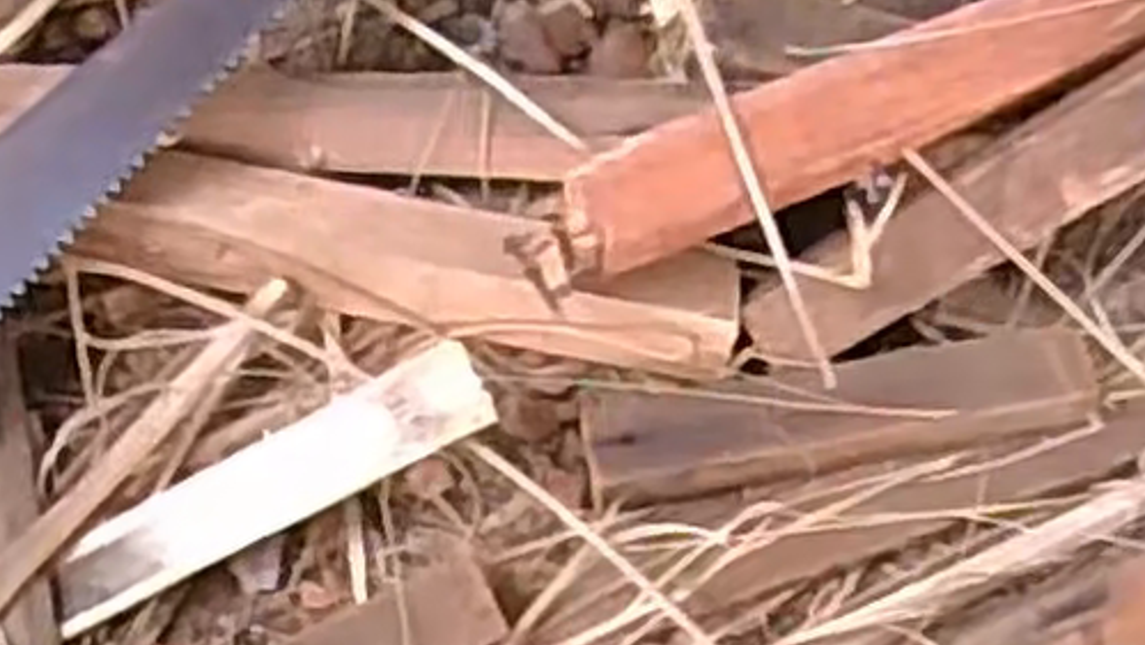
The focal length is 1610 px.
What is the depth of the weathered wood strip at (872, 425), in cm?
50.8
